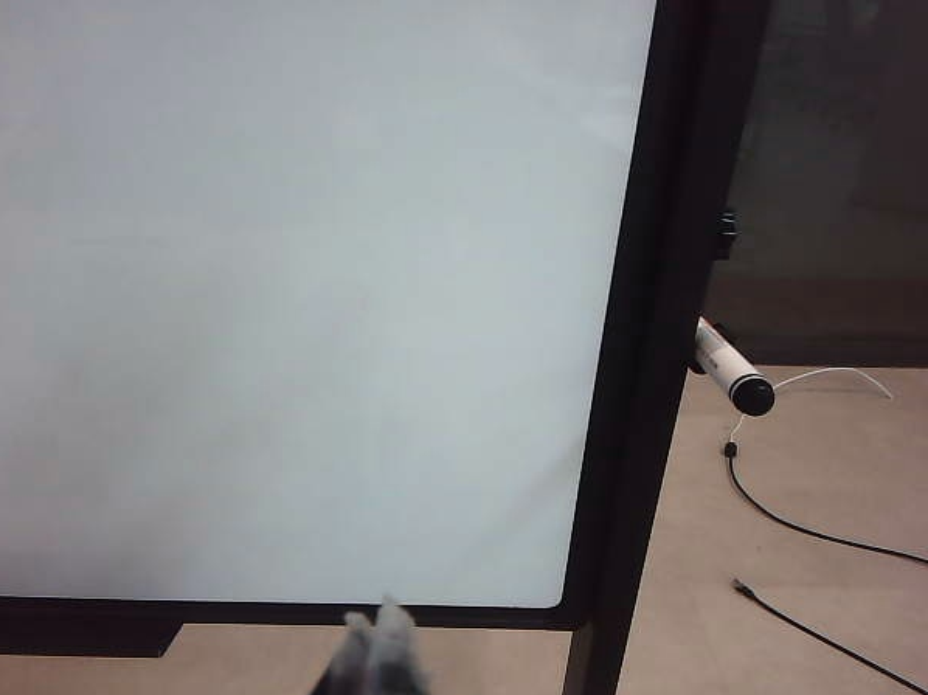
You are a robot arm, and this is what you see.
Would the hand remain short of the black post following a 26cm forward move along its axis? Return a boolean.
False
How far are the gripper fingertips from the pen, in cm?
22.2cm
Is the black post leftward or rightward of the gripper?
Right
